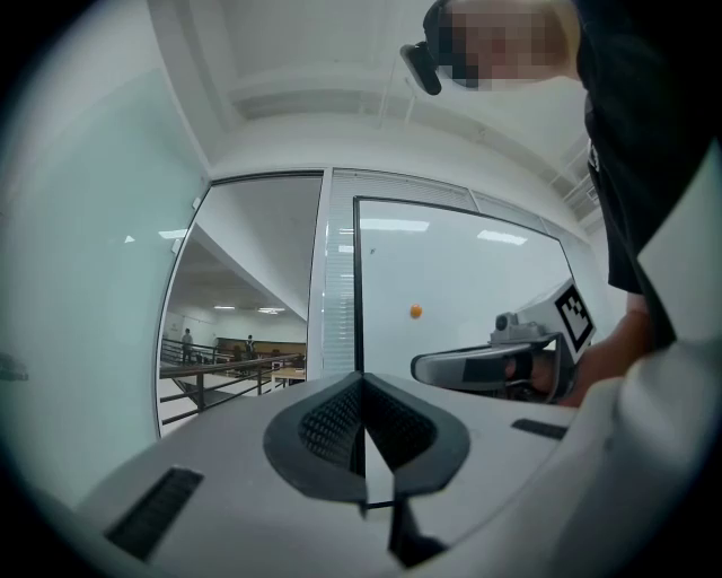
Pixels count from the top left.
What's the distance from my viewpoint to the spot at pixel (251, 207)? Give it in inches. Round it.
Roughly 67 inches from the viewpoint.
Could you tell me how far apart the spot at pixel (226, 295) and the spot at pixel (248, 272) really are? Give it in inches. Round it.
About 86 inches.
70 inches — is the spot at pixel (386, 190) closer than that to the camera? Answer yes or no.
Yes
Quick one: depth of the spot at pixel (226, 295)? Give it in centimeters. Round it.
The spot at pixel (226, 295) sits about 343 centimeters away.
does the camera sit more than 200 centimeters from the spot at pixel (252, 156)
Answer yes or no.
No
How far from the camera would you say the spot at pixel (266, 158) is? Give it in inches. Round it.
Roughly 40 inches.
